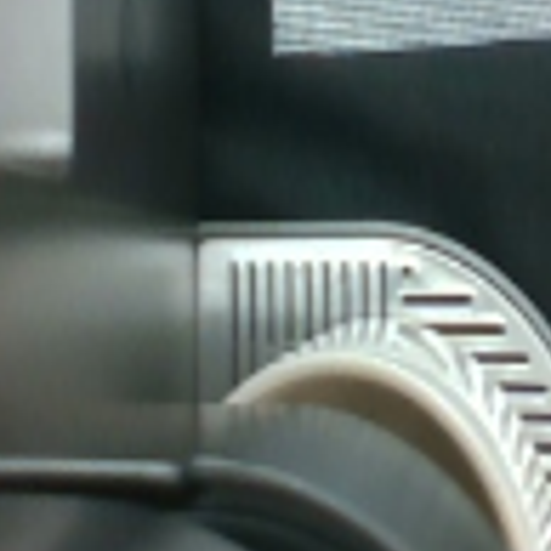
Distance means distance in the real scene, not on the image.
Work out how far pixel (36, 383) is from pixel (525, 326).
I'd say 164 millimetres.
Work out how far pixel (2, 122) is from pixel (332, 156).
I'd say 145 millimetres.
Work out how far pixel (468, 281) is from pixel (355, 150).
I'd say 51 millimetres.
depth of pixel (264, 65)
Somewhere near 438 millimetres.
Depth to pixel (36, 383), please.
Close to 292 millimetres.
What depth would a depth sensor at the camera report for pixel (468, 281)?
Around 405 millimetres.
How far away does pixel (332, 156) sit from the point where this was shot?
Pixel (332, 156) sits about 435 millimetres away.
